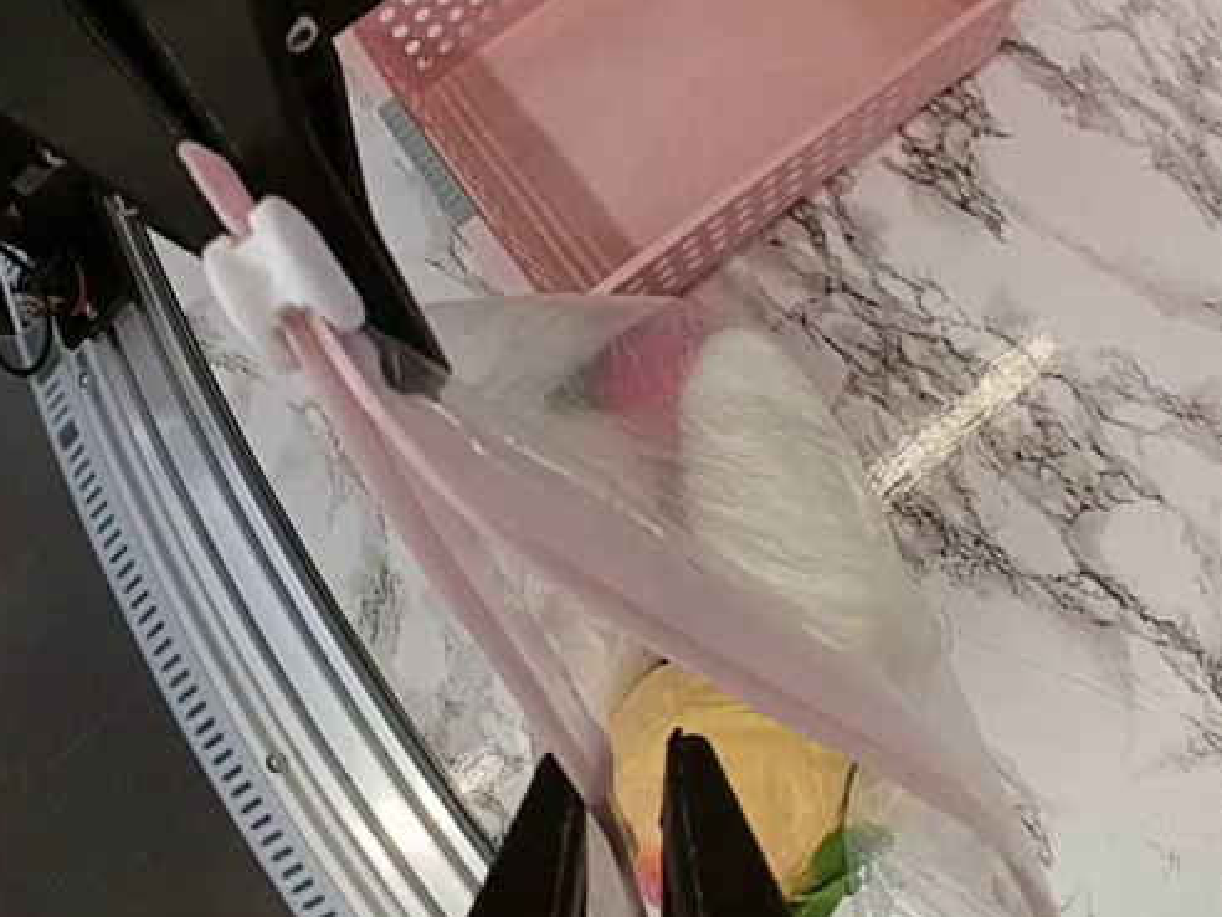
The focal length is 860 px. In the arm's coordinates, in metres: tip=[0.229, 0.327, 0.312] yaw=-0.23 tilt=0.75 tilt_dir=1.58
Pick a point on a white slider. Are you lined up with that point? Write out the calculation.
White slider: pixel (279, 274)
Going straight down, the gripper lands at: (748, 627)
Error right in the image: about -0.027 m
Error up in the image: about 0.054 m
Image right, in the arm's axes = (cos(yaw), sin(yaw)) = (cos(-0.23), sin(-0.23)) = (0.974, -0.228)
Image up, in the arm's axes = (-sin(yaw), cos(yaw)) = (0.228, 0.974)
Move = error right * image right + error up * image up = -0.027 * (0.974, -0.228) + 0.054 * (0.228, 0.974) = (-0.014, 0.059) m
Goal = tip + move = (0.229, 0.327) + (-0.014, 0.059) = (0.215, 0.386) m
Length of the move = sqrt((-0.014)^2 + 0.059^2) = 0.061 m
Lined up (within 0.02 m)? 0.061 >= 0.02, so no
